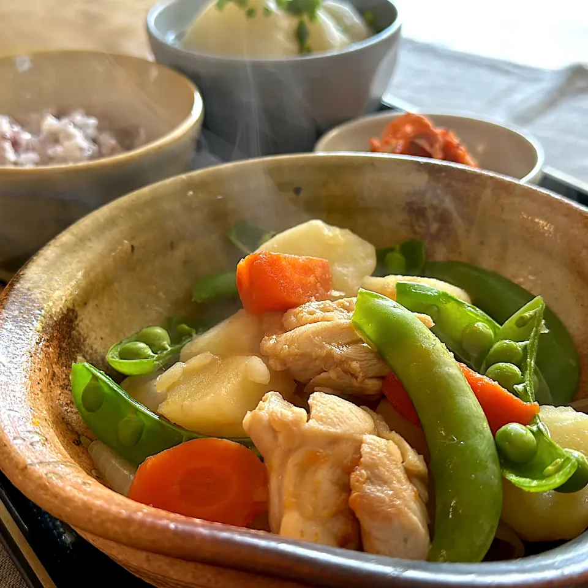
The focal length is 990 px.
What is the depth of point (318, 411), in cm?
23.9
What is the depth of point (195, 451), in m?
0.255
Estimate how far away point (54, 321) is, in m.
0.279
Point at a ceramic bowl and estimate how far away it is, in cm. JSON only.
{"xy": [470, 132], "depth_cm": 44.6}
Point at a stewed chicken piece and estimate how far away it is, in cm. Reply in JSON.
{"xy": [340, 476], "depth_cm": 23.4}
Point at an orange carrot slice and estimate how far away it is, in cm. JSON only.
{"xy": [482, 392], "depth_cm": 25.5}
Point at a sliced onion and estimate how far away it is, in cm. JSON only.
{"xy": [112, 467], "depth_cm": 26.2}
